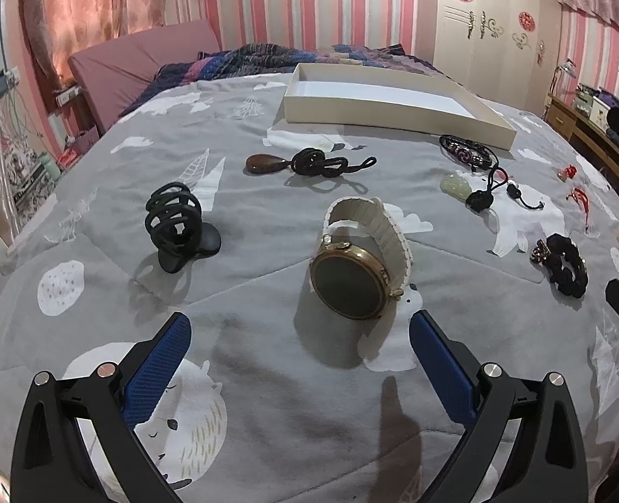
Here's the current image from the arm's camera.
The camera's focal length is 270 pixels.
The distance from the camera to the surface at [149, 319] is 136 mm.
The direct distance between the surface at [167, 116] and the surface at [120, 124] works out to 106 mm.
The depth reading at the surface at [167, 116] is 341 mm.
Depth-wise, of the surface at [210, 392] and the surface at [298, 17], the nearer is the surface at [210, 392].
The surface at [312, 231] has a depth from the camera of 182 mm.
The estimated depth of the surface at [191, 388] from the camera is 112 mm.
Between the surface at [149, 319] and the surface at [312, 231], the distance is 121 mm.
